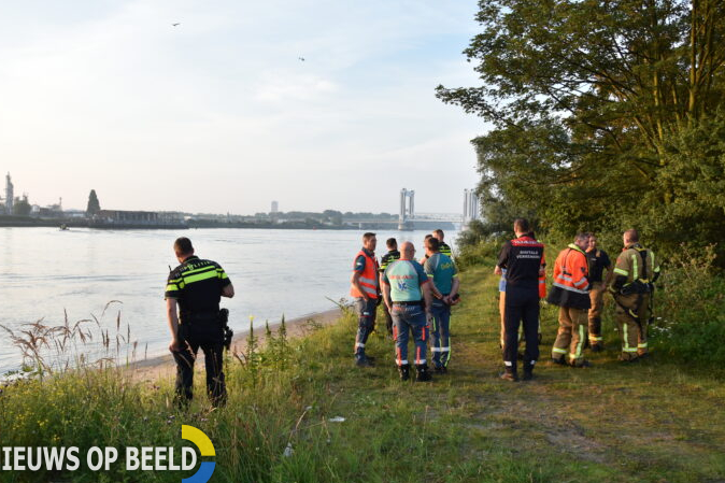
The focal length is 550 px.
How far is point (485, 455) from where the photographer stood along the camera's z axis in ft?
15.0

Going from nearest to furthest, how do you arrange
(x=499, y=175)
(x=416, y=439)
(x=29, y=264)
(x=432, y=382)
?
(x=416, y=439)
(x=432, y=382)
(x=499, y=175)
(x=29, y=264)

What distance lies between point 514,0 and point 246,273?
1022 inches

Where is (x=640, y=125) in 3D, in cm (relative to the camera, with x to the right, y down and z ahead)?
(720, -301, 1411)

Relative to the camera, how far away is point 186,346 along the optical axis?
5.73 m

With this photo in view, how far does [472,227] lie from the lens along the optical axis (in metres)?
37.1

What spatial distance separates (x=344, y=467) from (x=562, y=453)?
186 centimetres

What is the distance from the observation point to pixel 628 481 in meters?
4.10

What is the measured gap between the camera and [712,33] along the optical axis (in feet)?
40.8

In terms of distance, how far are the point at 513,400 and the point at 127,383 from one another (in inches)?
161

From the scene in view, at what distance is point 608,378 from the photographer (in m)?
7.11

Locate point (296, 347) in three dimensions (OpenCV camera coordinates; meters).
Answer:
(-1.05, 1.68, 8.70)

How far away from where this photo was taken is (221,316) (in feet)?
19.2

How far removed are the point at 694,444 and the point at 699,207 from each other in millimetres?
7427

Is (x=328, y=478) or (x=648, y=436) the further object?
(x=648, y=436)

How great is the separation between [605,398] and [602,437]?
133 cm

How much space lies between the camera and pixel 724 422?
5.40 metres

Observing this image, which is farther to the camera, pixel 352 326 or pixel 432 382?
pixel 352 326

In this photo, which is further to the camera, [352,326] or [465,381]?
[352,326]

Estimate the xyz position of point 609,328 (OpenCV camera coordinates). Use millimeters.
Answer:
(4156, 1466, 9240)

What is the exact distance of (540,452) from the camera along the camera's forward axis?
4.68 m

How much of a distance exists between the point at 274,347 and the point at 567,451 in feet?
14.0

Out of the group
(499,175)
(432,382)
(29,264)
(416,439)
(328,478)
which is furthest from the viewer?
(29,264)
